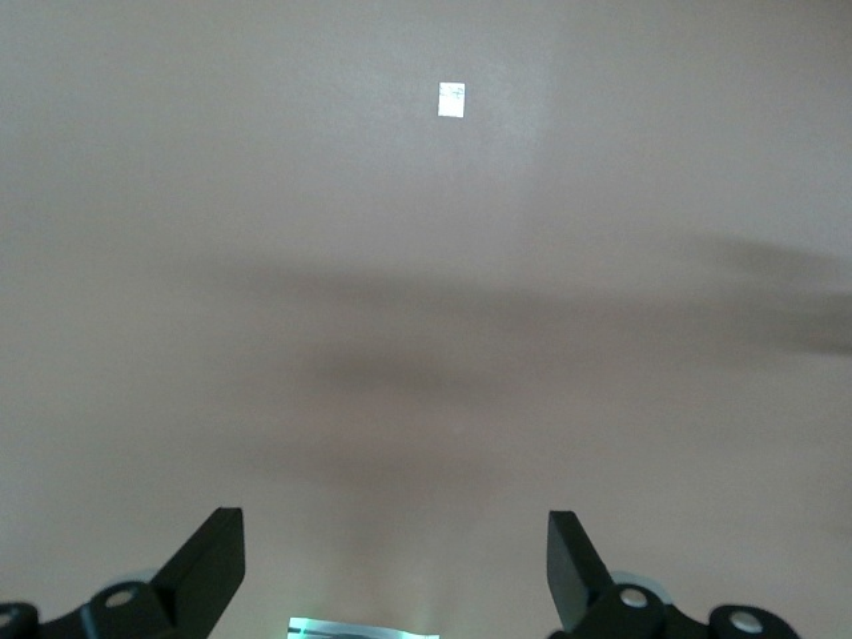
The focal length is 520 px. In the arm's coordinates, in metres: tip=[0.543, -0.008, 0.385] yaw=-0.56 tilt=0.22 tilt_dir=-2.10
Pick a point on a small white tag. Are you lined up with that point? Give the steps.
Small white tag: pixel (450, 92)
Where the gripper would land: (416, 270)
Offset right in the picture ≈ 0.038 m
Offset up in the picture ≈ 0.173 m
Picture right, in the arm's axes = (cos(yaw), sin(yaw)) = (cos(-0.56), sin(-0.56)) = (0.847, -0.531)
Picture up, in the arm's axes = (-sin(yaw), cos(yaw)) = (0.531, 0.847)
Move = offset right × picture right + offset up × picture up = 0.038 × (0.847, -0.531) + 0.173 × (0.531, 0.847) = (0.124, 0.126) m
New position = tip + move = (0.543, -0.008) + (0.124, 0.126) = (0.667, 0.118) m
Distance to move = √(0.124² + 0.126²) = 0.177 m
Lined up (within 0.02 m)? 0.177 ≥ 0.02, so no
